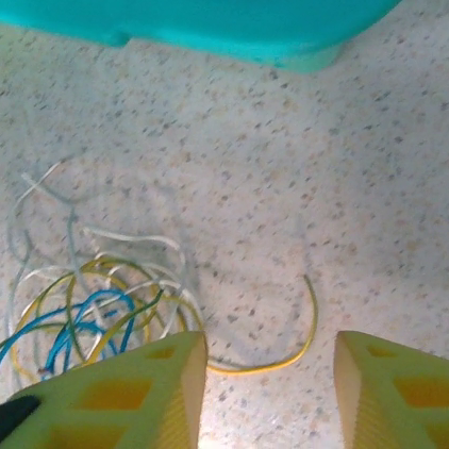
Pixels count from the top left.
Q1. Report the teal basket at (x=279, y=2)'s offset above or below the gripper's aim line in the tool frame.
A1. Up: 70 millimetres.

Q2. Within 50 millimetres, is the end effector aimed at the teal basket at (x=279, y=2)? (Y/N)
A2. N.

